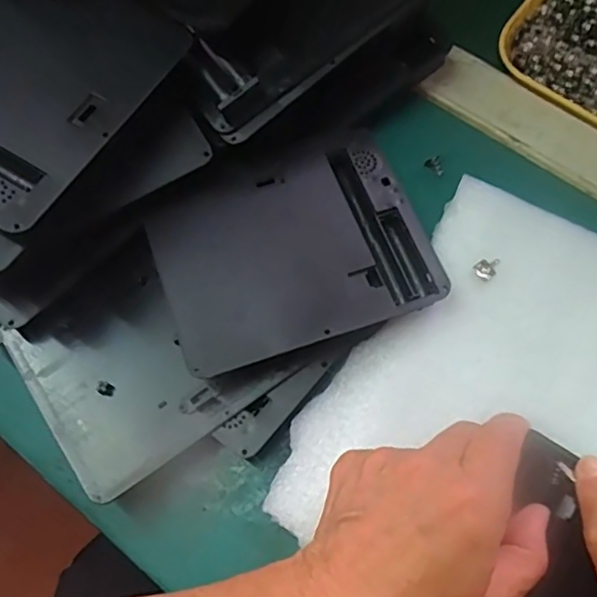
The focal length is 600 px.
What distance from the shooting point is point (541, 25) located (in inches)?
14.57

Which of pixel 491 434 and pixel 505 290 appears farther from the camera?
pixel 505 290

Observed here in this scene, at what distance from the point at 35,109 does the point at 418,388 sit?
22.3cm

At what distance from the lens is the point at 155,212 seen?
308 millimetres

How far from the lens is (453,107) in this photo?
0.36 meters

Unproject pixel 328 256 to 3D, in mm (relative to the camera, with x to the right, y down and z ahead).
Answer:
(15, -21, 306)

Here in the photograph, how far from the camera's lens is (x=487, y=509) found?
221 millimetres

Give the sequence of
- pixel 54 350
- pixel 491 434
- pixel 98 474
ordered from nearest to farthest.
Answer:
pixel 491 434, pixel 98 474, pixel 54 350

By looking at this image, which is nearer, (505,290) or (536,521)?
(536,521)

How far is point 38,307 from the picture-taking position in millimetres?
303

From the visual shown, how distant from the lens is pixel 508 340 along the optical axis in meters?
0.30

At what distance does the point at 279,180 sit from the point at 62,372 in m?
0.15

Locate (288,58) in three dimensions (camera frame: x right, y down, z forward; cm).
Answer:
(-0.5, -12.3, 31.0)

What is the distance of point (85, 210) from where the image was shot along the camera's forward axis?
292 millimetres

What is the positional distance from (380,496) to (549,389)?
0.11 meters

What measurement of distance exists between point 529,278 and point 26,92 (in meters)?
0.26

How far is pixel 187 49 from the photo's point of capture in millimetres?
299

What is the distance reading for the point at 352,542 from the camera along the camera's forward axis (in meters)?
0.23

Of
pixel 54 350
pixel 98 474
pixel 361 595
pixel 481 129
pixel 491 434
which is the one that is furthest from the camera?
pixel 481 129

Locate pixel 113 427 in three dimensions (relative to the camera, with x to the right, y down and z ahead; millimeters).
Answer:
(-90, 63, 295)

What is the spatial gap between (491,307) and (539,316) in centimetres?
2.4

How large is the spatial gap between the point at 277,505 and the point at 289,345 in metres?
0.08
